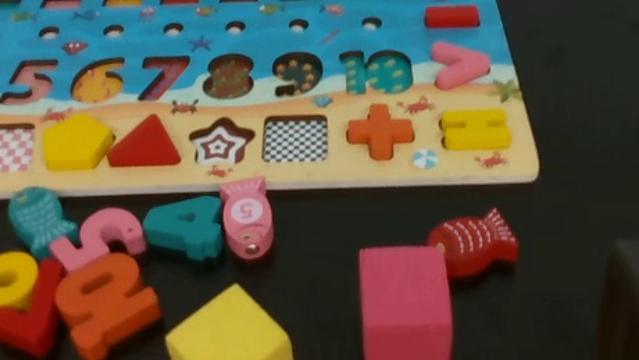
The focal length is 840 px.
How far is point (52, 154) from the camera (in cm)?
44.1
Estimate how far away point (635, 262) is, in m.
0.10
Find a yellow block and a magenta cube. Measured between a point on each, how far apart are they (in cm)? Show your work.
Yellow block: at (79, 141), depth ≈ 44.7 cm
Magenta cube: at (404, 287), depth ≈ 33.2 cm
Difference across the image ≈ 16.8 cm
Depth difference = 44.7 − 33.2 = 11.5 cm
Straight-line distance = √(difference across the image² + depth difference²) = √(16.8² + 11.5²) = 20.4 cm
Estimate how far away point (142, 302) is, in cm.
36.2
